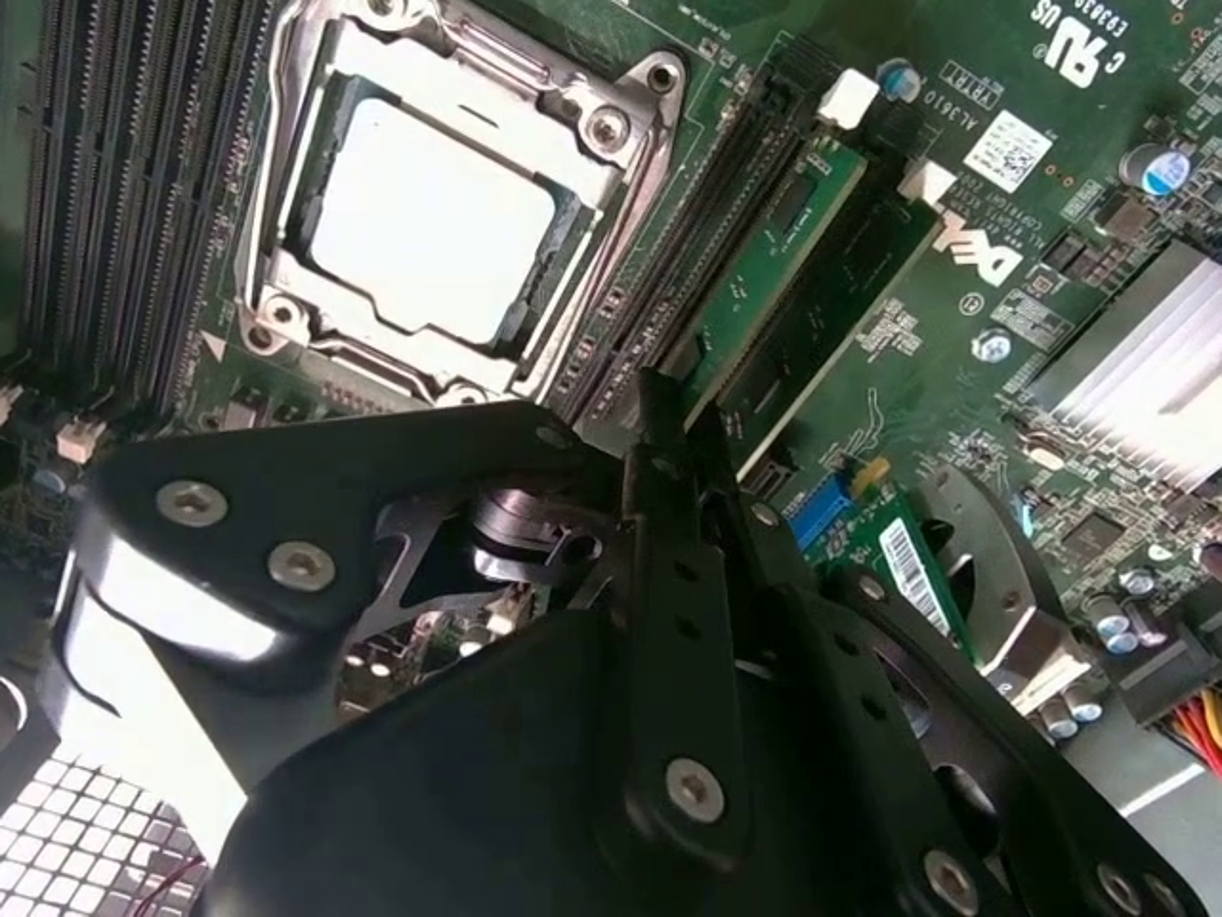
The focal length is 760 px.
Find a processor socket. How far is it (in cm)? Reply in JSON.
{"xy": [455, 191], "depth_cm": 15.4}
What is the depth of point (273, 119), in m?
0.152
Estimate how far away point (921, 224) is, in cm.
13.2
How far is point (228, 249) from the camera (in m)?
0.171
